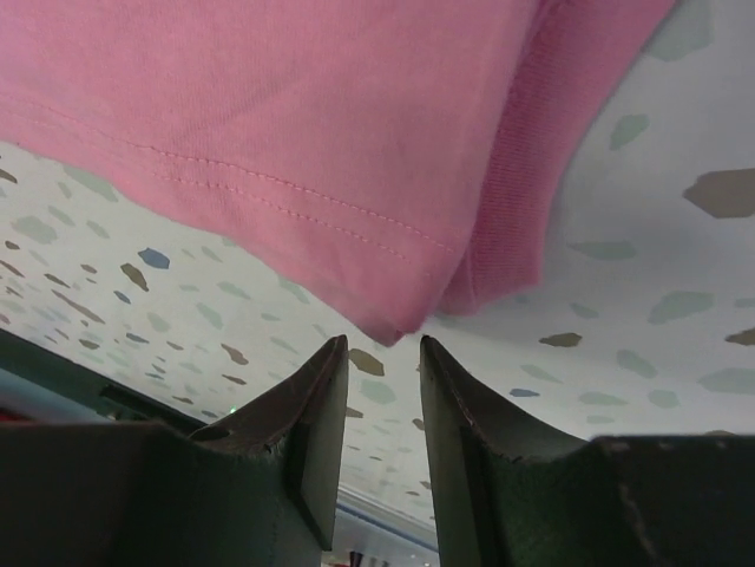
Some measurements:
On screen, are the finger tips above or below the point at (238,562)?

above

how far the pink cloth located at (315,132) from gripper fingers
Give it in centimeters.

about 7 centimeters

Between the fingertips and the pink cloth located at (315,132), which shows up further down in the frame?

the fingertips

